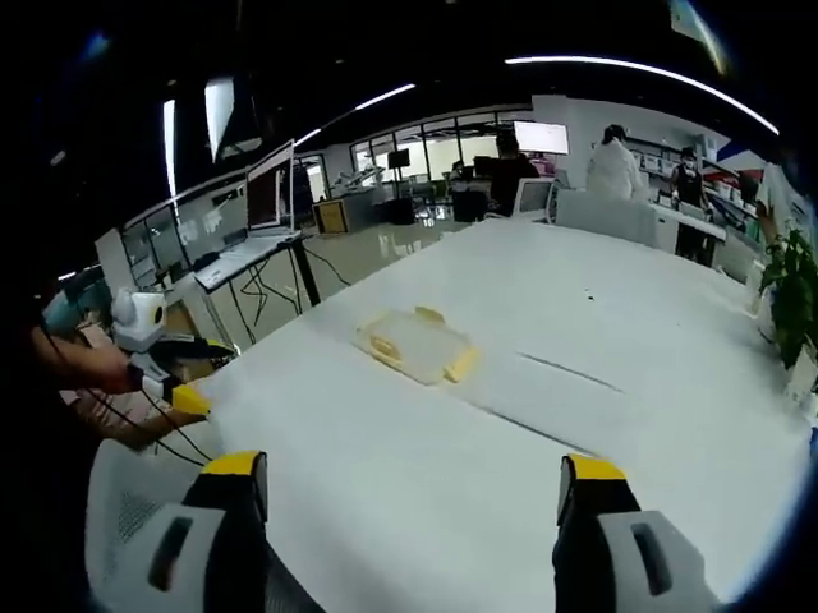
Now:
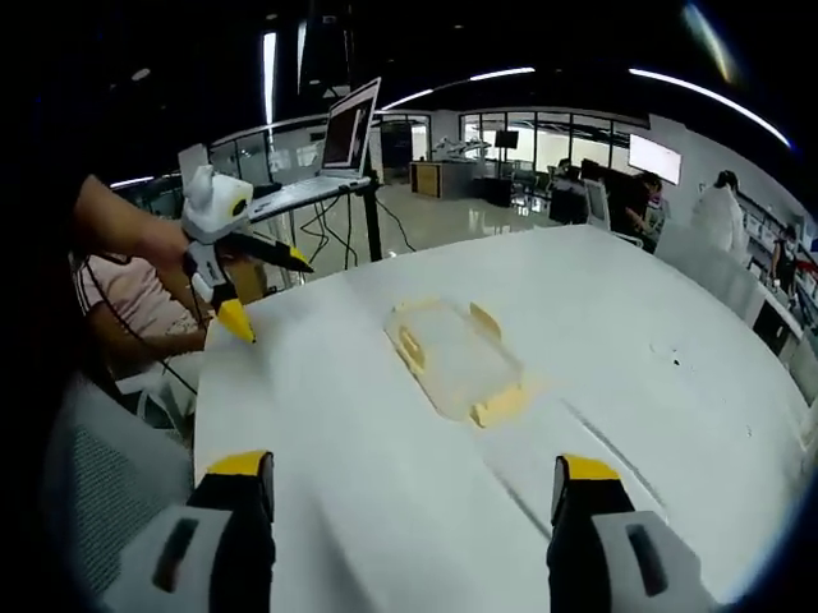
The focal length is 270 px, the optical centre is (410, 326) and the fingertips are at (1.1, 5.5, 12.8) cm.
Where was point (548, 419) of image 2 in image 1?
[503, 362]
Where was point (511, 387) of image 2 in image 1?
[464, 350]
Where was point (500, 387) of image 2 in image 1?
[458, 353]
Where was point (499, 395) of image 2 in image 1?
[460, 358]
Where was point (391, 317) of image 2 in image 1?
[358, 335]
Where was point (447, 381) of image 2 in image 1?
[420, 362]
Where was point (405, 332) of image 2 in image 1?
[377, 340]
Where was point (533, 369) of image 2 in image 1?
[478, 335]
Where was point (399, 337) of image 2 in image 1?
[372, 346]
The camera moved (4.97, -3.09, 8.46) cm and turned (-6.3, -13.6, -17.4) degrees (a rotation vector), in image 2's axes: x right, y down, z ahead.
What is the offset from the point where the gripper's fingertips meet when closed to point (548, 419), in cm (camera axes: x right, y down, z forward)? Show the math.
Match in image 1: (503, 362)
Lens distortion: too large to triangulate
Depth by eye ~ 22.1 cm
Right of the camera ~ 13.1 cm
Down from the camera ~ 8.9 cm
From the fingertips = (right, down, depth) - fingertips = (13.1, 8.9, 22.1) - (1.1, 5.5, 12.8) = (12.0, 3.4, 9.3) cm
Would the fingertips close on that exact spot? no
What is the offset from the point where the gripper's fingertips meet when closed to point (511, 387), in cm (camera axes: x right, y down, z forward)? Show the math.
Match in image 1: (464, 350)
Lens distortion: too large to triangulate
Depth by eye ~ 25.6 cm
Right of the camera ~ 10.3 cm
Down from the camera ~ 6.2 cm
From the fingertips = (right, down, depth) - fingertips = (10.3, 6.2, 25.6) - (1.1, 5.5, 12.8) = (9.2, 0.7, 12.8) cm
Would the fingertips close on that exact spot? no
